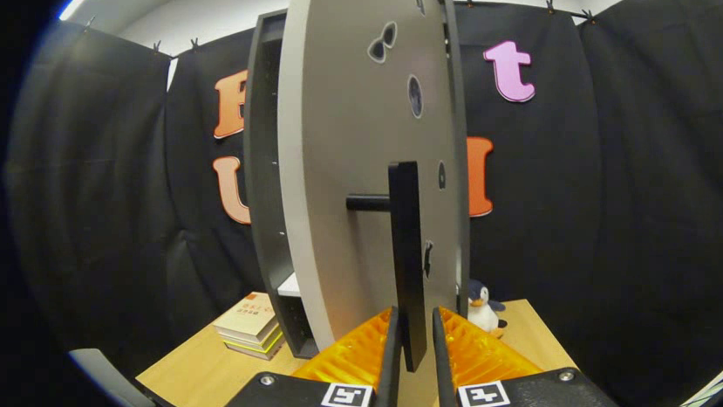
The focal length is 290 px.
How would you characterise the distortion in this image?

The image shows wide-angle distortion, with straight edges appearing curved.

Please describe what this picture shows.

A gripper with orange-lined fingers is positioned at the black handle of a partly open grey cabinet door, with a wooden surface, books, a toy penguin and black curtains bearing colourful letters behind it.

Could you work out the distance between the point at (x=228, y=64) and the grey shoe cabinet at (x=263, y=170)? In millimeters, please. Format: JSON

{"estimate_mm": 848}

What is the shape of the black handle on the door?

A long, straight, flat bar

